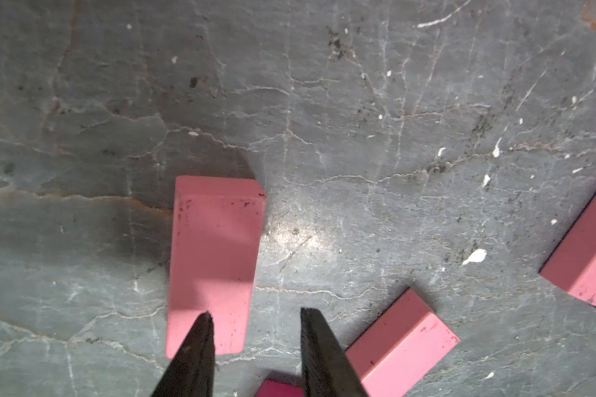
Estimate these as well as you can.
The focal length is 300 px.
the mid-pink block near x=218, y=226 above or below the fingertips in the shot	above
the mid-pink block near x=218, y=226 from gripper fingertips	3.5 cm
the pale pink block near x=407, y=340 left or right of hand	right
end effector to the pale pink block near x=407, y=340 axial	2.2 cm
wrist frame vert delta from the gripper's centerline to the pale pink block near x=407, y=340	down by 3.7 cm
